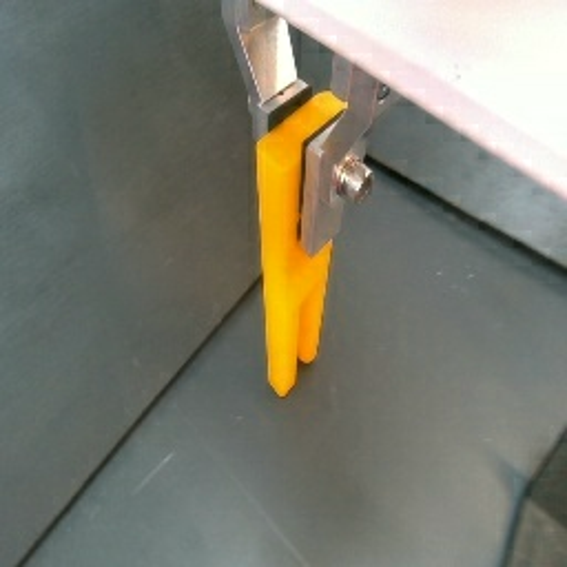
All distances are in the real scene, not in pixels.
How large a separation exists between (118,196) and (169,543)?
165 millimetres

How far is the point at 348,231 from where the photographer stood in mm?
312

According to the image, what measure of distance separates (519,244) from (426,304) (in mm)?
95

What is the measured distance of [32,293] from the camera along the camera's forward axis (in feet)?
0.655

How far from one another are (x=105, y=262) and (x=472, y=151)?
0.991 feet

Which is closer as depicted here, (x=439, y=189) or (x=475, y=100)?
(x=475, y=100)

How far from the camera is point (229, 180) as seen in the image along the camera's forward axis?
269 mm

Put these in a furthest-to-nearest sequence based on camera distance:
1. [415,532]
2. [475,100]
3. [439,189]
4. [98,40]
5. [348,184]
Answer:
[439,189] → [98,40] → [415,532] → [348,184] → [475,100]

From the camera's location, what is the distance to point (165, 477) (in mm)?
220

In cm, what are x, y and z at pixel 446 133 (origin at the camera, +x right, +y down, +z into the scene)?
(15.3, -10.3, 31.1)

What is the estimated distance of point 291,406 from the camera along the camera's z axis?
0.783 ft

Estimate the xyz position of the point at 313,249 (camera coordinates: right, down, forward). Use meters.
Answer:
(0.015, -0.011, 0.141)

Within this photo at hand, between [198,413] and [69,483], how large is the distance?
8.2 centimetres

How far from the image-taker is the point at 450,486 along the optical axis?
210mm

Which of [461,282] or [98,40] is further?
[461,282]

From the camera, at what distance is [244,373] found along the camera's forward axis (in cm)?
25.2

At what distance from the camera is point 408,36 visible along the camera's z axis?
0.071 meters

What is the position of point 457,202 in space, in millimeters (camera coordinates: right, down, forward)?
(161, -56, 308)

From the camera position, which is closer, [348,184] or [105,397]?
[348,184]

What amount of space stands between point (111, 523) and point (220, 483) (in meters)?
0.067

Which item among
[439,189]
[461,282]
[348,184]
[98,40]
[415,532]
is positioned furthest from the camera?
[439,189]

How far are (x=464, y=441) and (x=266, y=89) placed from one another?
0.203 meters

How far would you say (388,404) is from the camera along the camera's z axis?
0.236 meters
